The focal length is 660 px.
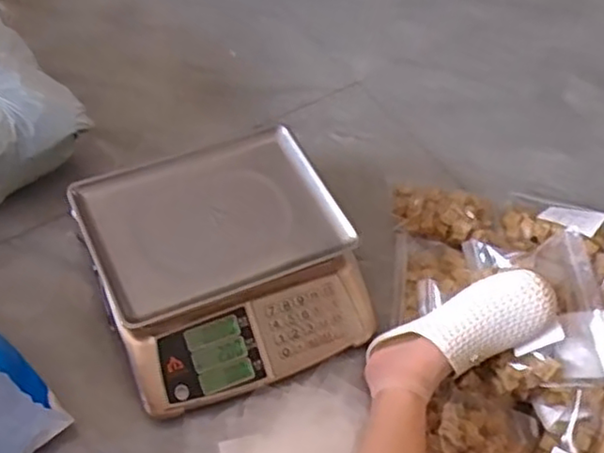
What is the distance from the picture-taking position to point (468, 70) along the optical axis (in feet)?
4.135

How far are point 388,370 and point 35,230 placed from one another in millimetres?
539

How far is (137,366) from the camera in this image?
781mm

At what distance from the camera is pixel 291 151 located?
36.27 inches

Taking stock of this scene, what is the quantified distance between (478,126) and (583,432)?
567mm

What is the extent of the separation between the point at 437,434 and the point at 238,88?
0.653 metres

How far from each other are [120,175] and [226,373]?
29.9 cm

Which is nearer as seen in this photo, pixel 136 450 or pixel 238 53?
pixel 136 450

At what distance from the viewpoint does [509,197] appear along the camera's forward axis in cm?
109.0

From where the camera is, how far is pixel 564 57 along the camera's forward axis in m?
1.308

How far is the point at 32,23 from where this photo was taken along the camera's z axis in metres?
1.041

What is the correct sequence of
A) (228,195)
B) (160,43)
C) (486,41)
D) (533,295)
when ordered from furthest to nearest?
(486,41) → (160,43) → (228,195) → (533,295)

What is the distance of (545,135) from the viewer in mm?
1211

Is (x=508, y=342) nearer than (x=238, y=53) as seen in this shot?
Yes

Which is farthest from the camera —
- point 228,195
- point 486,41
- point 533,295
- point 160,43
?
point 486,41

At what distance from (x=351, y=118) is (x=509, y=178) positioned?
0.891 ft

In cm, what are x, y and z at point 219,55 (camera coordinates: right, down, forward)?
(-15.0, -28.8, 117.9)

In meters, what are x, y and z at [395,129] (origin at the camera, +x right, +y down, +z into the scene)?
(0.147, -0.154, 1.163)

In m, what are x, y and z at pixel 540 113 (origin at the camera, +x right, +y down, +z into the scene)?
(0.393, -0.182, 1.231)

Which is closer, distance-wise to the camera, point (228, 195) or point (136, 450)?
point (136, 450)

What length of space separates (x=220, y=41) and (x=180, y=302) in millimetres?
573

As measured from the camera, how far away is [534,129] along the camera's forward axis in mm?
1211

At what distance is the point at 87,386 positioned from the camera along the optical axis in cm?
80.0
